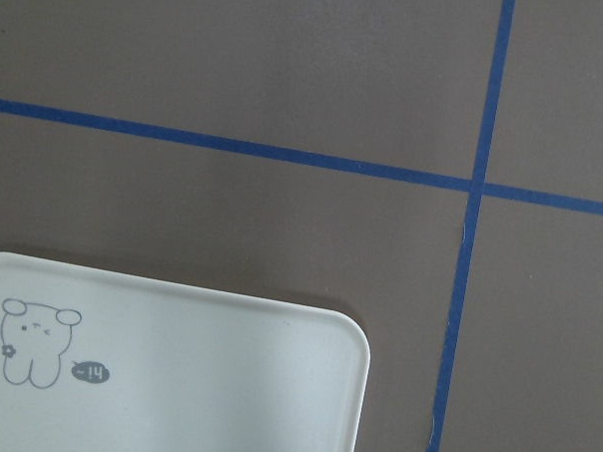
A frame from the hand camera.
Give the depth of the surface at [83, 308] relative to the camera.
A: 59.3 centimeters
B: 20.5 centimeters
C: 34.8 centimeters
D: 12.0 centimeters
C
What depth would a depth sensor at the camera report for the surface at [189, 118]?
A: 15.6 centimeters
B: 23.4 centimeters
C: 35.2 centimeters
C
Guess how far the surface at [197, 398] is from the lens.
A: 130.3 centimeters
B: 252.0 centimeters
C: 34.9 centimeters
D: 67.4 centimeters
C
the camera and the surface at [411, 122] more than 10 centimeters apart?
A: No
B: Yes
B
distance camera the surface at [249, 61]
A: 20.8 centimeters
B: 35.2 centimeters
B
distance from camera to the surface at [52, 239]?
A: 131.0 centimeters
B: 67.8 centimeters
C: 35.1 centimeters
C
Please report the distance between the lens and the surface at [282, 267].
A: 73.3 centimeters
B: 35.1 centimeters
B
